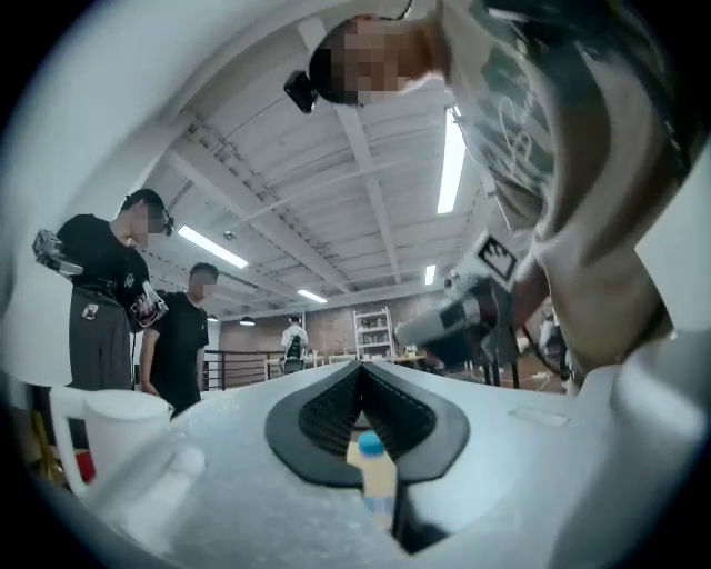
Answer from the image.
Looking through the camera, the spot at pixel 404,253 is about 4.0m away.
Between the spot at pixel 303,283 and the spot at pixel 278,256, the distance is 1.8m.
From the camera's viewpoint, the farther of the spot at pixel 288,303 and the spot at pixel 341,226 is the spot at pixel 288,303.
From where the picture was taken, the spot at pixel 303,283 is about 5.2m away.
The difference in camera distance, the spot at pixel 381,241 minus the spot at pixel 368,216, is 0.7m.
